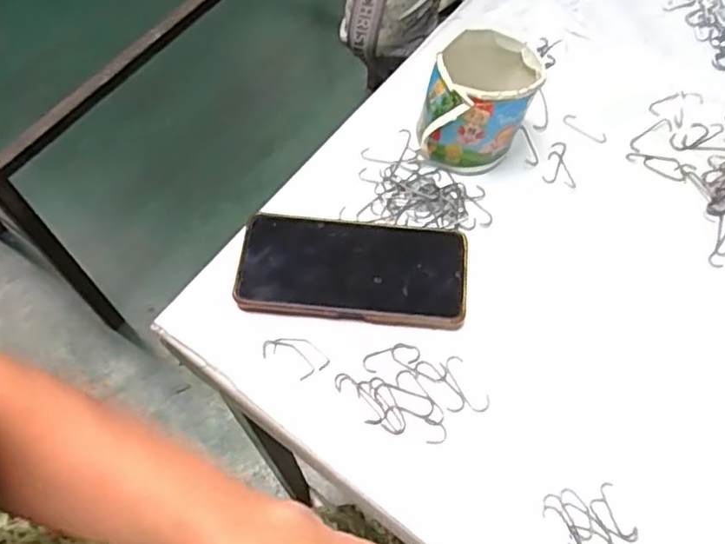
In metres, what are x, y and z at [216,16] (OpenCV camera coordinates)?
(-0.402, -0.702, 1.753)

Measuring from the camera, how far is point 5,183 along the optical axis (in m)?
0.895

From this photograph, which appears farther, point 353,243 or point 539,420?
point 353,243

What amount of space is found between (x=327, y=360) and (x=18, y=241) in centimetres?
125.5

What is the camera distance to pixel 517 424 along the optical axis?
43.2cm

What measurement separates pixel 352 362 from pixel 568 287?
17.4 centimetres

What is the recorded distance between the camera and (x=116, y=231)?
1.594 metres

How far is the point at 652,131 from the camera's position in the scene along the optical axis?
0.550 m

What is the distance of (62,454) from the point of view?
0.999 feet

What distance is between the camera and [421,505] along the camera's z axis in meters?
0.413

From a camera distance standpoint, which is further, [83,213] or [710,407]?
[83,213]

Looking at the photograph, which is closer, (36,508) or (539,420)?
(36,508)

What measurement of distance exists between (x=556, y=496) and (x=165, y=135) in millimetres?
1494

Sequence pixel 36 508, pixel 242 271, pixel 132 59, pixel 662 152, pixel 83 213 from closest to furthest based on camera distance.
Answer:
1. pixel 36 508
2. pixel 242 271
3. pixel 662 152
4. pixel 132 59
5. pixel 83 213

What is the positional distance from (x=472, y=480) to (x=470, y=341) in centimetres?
9.6

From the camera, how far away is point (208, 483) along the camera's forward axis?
1.011ft

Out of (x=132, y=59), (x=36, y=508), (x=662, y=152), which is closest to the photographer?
(x=36, y=508)

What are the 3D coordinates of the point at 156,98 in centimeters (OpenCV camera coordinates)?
(-53.6, -45.1, 165.7)

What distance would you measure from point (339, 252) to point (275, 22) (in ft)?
4.936

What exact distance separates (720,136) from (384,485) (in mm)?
409

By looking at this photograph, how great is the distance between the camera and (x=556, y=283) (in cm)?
48.6

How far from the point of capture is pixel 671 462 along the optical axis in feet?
1.383

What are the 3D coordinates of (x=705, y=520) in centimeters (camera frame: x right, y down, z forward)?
(21.6, 15.7, 40.4)
